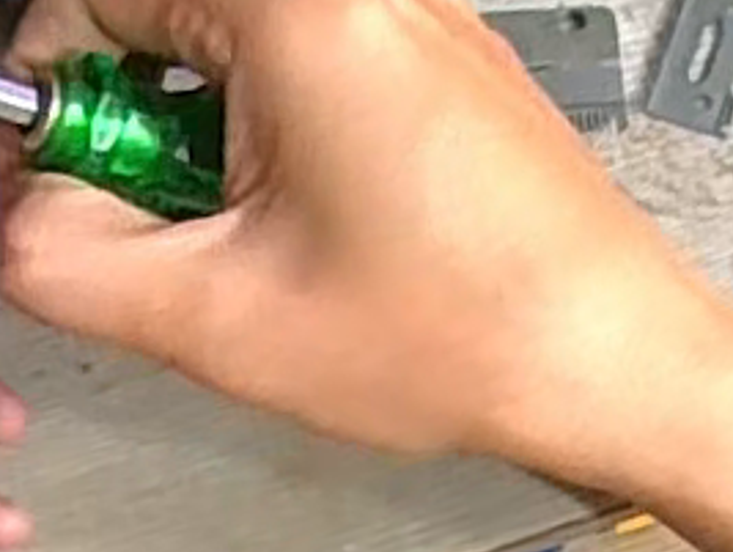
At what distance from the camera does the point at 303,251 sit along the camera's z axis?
0.835 ft

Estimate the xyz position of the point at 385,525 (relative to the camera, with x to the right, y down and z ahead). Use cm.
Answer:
(0.4, 5.2, 32.2)

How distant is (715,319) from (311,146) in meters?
0.075

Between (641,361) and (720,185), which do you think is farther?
(720,185)

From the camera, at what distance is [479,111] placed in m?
0.255

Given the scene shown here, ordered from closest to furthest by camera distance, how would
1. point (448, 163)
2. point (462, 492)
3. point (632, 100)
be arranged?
point (448, 163)
point (462, 492)
point (632, 100)

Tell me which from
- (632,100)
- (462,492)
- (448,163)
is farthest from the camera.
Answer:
(632,100)

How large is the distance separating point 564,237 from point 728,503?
53 mm

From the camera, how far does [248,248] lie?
0.257m

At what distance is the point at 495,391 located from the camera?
0.253 m

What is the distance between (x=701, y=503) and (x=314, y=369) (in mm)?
69

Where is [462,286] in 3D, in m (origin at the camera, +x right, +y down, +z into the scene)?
(0.015, 0.002, 0.249)

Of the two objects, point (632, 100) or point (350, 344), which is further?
point (632, 100)

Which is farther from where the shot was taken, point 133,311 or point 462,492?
point 462,492

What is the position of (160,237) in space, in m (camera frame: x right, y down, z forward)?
(-0.033, -0.006, 0.259)

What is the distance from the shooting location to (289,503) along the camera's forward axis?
0.328 m

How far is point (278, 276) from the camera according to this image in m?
0.255

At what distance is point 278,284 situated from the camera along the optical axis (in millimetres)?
255

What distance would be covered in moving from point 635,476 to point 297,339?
0.061 meters

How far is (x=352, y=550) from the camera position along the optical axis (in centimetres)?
32.1

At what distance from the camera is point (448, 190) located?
9.80 inches

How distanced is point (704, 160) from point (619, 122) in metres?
0.021
